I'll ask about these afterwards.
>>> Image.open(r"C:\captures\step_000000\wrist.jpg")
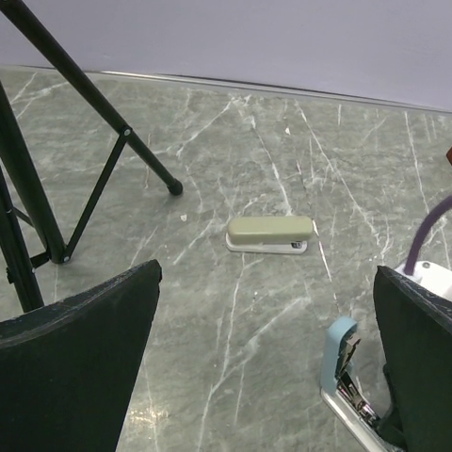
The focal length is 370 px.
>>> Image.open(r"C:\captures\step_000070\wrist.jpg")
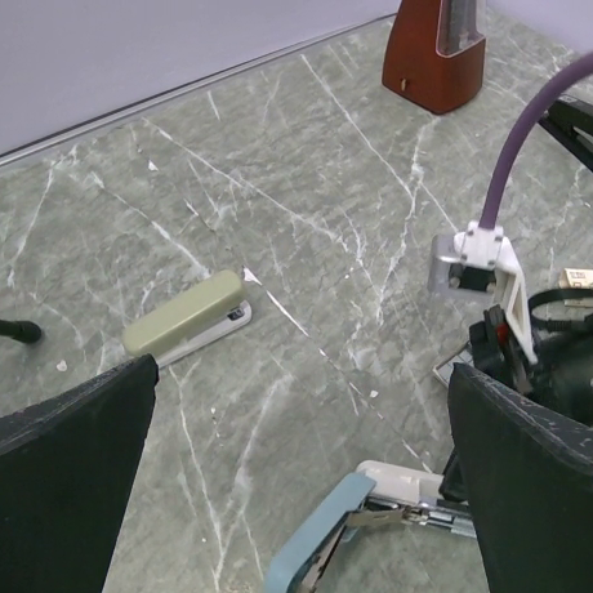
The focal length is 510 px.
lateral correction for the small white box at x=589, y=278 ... right by 24.8 cm
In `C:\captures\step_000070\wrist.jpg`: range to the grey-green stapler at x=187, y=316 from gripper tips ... 26.4 cm
